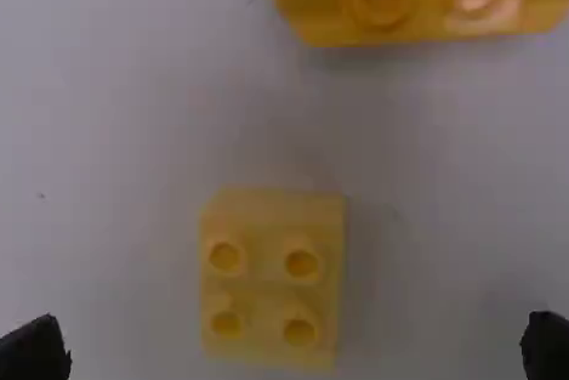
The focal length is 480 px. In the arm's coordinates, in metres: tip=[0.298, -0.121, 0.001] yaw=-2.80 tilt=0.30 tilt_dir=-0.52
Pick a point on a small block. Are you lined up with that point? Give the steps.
Small block: at (262, 291)
Where the gripper would land: (304, 317)
Gap right in the image ≈ -0.010 m
Gap up in the image ≈ 0.006 m
Image right, in the arm's axes = (cos(yaw), sin(yaw)) = (cos(-2.80), sin(-2.80)) = (-0.942, -0.335)
Image up, in the arm's axes = (-sin(yaw), cos(yaw)) = (0.335, -0.942)
Move = gap right × image right + gap up × image up = -0.010 × (-0.942, -0.335) + 0.006 × (0.335, -0.942) = (0.011, -0.002) m
Goal = tip + move = (0.298, -0.121) + (0.011, -0.002) = (0.309, -0.123) m
Length of the move = √(0.011² + (-0.002)²) = 0.011 m
Lined up (within 0.02 m)? 0.011 < 0.02, so yes
